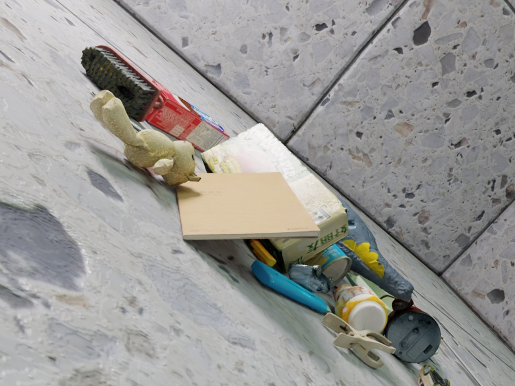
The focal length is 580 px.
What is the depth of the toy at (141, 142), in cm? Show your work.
Edges: (89, 107), (200, 178)
True size across the view ≈ 15.7 cm
Size in the image = √((200 - 89)² + (178 - 107)²) = 132 px
Distance from the camera = focal length × true size / size in the image = 580 × 15.7 / 132 = 69.0 cm
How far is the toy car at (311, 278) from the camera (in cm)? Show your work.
Edges: (289, 266), (331, 286)
True size across the view ≈ 6.2 cm
Size in the image = √((331 - 289)² + (286 - 266)²) = 47 px
Distance from the camera = focal length × true size / size in the image = 580 × 6.2 / 47 = 76.5 cm
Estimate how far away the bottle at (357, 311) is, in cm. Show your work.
Edges: (335, 309), (386, 309)
True size across the view ≈ 7.1 cm
Size in the image = 386 - 335 = 51 px
Distance from the camera = focal length × true size / size in the image = 580 × 7.1 / 51 = 80.7 cm
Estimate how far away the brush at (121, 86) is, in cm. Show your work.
Edges: (83, 49), (149, 110)
True size across the view ≈ 14.2 cm
Size in the image = √((149 - 83)² + (110 - 49)²) = 90 px
Distance from the camera = focal length × true size / size in the image = 580 × 14.2 / 90 = 91.5 cm
